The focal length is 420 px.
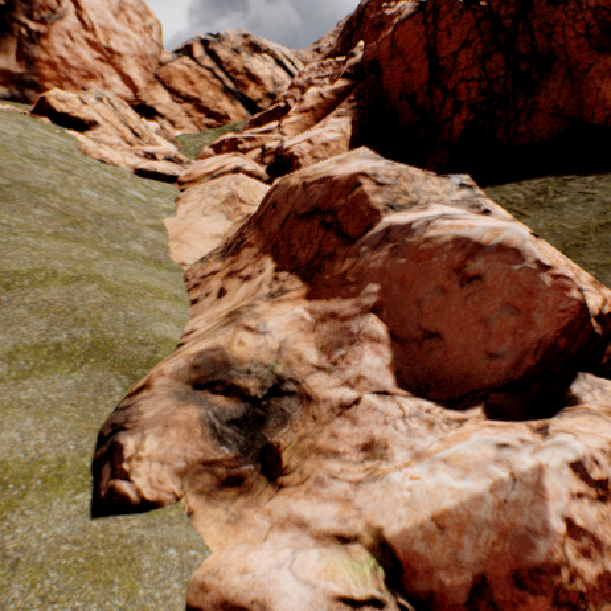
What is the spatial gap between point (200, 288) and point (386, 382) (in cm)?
785

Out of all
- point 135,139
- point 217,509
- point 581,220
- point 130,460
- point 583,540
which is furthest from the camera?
point 135,139

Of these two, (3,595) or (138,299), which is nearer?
(3,595)

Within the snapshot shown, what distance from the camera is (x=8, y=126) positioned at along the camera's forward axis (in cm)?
2024

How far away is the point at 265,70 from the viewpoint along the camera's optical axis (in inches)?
1934

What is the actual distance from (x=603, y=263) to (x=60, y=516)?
697 inches

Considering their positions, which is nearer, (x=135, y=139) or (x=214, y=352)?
(x=214, y=352)

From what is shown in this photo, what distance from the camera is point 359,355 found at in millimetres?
8845

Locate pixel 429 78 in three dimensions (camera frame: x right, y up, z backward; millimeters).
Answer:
(8128, 14942, -26574)

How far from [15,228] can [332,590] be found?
44.8 feet

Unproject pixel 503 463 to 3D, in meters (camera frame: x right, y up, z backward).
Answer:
(2.84, -2.24, -6.19)

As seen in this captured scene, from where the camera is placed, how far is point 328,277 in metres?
10.7

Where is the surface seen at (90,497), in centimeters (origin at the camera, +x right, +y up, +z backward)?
(-347, -308, -718)

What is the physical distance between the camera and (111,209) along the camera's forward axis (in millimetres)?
17301

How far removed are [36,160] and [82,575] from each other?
1732 centimetres

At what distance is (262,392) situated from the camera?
29.6ft

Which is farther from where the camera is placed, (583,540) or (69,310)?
(69,310)

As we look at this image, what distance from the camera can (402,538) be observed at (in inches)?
244

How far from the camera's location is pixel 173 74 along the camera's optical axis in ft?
151

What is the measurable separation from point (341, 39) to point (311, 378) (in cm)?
6102

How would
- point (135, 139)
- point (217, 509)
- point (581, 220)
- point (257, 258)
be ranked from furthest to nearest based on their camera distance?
point (135, 139) > point (581, 220) > point (257, 258) > point (217, 509)

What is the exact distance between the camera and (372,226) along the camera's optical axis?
34.9 ft

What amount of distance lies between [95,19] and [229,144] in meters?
23.7
